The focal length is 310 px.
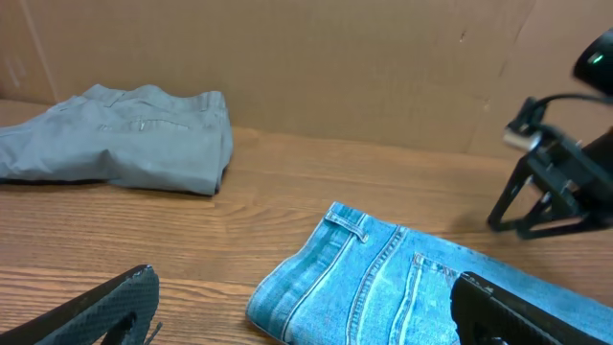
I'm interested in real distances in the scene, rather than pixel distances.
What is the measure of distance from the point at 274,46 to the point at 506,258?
46.1 centimetres

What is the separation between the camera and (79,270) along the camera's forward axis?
11.02 inches

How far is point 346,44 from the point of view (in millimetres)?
526

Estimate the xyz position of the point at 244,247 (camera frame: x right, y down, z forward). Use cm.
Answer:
(-6.8, 7.9, 33.3)

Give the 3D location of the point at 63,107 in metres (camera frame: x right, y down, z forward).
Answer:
(-0.373, -0.100, 0.470)

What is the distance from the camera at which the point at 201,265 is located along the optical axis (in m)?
0.304

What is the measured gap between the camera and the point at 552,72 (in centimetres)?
55.9

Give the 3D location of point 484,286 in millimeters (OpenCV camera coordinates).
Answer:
(46, 30, 81)

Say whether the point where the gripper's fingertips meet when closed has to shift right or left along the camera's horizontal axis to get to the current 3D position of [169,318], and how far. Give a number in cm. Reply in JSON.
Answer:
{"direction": "left", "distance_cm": 11.3}

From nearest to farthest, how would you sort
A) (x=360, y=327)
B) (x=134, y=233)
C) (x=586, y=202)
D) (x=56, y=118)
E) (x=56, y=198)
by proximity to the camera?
1. (x=360, y=327)
2. (x=586, y=202)
3. (x=134, y=233)
4. (x=56, y=198)
5. (x=56, y=118)

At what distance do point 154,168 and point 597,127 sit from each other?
31.94 inches

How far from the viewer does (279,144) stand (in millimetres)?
565

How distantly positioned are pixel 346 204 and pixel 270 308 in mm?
213

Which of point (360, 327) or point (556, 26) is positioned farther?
point (556, 26)

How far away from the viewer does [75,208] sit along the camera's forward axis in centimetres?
35.0

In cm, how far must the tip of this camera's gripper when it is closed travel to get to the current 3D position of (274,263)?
23.4

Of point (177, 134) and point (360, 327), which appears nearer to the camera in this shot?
point (360, 327)

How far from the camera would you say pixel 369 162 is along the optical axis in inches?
21.55

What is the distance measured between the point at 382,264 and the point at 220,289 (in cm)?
15.6

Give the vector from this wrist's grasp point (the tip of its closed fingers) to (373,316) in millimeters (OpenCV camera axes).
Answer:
(54, 84, 160)

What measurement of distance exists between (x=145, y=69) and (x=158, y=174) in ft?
0.895

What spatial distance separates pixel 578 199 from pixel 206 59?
1.773ft

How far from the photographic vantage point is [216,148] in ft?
1.403

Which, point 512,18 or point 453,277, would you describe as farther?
point 512,18

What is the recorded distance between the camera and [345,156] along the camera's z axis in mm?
558

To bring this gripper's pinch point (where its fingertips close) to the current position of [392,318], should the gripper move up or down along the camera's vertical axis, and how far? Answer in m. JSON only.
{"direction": "down", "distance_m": 0.087}

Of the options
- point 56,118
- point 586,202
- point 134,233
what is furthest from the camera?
point 56,118
